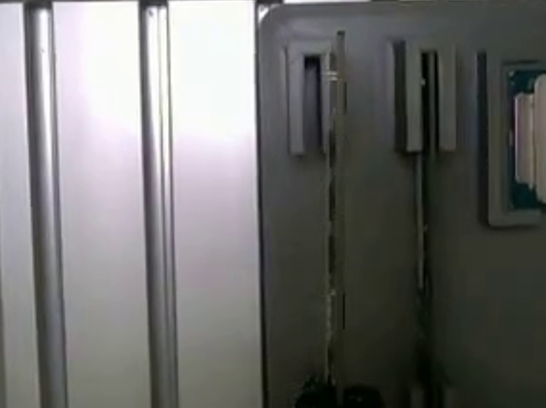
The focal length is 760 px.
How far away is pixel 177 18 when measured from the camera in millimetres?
255

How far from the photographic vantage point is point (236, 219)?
26.0cm

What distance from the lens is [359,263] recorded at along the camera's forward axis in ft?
0.83

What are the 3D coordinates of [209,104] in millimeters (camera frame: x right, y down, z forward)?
(-21, -34, 257)

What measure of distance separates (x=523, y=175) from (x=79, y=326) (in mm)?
159

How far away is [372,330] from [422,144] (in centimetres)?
6.6

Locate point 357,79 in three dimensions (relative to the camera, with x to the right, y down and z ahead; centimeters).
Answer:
(2.8, -4.1, 24.9)

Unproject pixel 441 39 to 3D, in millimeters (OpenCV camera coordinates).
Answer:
(51, -50, 228)

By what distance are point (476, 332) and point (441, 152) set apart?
0.205 feet

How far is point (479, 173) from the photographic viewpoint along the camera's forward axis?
24.9cm

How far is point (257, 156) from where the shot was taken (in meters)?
0.26

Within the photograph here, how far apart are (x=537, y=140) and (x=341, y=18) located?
0.245ft

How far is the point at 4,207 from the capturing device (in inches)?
10.27

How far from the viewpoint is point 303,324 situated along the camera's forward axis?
0.843 feet

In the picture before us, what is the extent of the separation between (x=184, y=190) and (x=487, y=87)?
10.6 centimetres

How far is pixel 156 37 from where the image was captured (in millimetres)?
258

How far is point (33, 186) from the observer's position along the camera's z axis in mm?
261

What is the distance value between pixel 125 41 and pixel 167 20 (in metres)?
0.02
